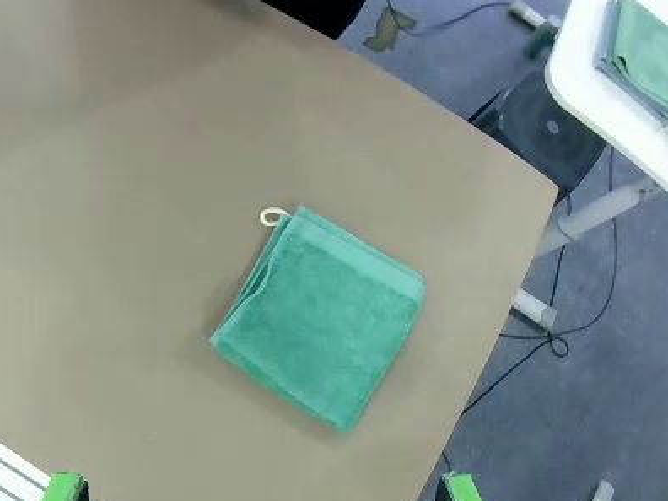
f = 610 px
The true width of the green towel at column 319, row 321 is 17 centimeters.
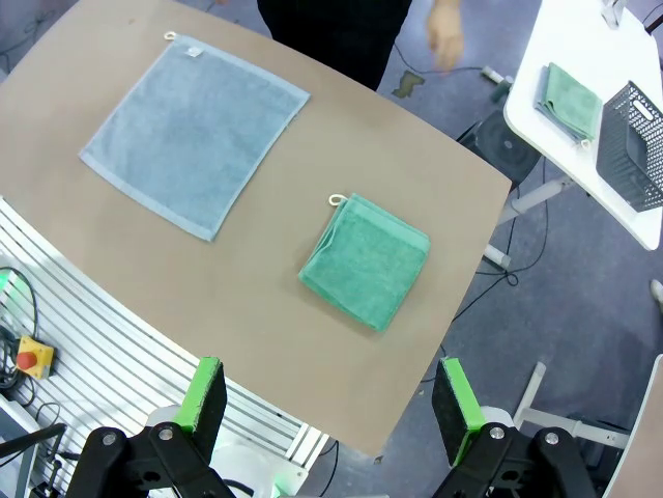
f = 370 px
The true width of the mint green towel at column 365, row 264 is 17 centimeters.
